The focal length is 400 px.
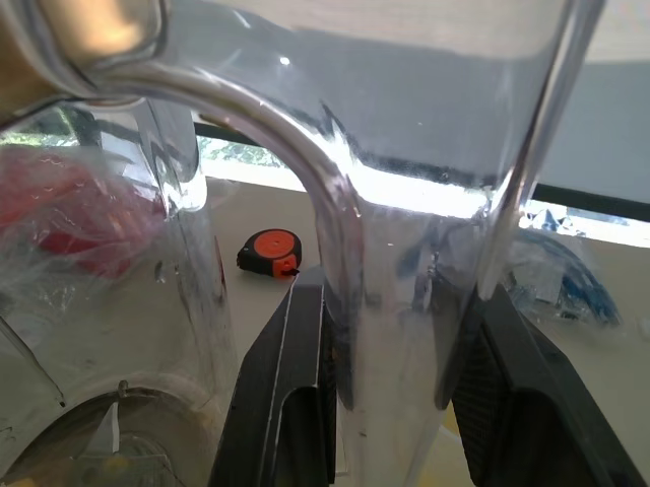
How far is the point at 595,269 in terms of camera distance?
0.413 m

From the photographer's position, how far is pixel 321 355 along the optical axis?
0.064m

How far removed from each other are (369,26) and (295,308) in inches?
3.13

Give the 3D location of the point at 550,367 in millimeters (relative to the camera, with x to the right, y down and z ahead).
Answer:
(36, 19, 62)

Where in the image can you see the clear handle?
(345, 233)

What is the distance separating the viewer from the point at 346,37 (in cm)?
9.8

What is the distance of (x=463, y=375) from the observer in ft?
0.233

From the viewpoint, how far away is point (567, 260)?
0.408 meters

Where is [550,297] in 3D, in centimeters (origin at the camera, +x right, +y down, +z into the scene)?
(21.8, 5.2, 37.7)

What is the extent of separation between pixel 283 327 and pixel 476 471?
0.040 m

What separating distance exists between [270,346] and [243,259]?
36.4cm

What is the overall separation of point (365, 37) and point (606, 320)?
1.264 feet

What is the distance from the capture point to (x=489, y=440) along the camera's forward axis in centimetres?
6.2

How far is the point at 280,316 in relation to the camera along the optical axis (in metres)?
0.069

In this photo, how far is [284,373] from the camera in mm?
61
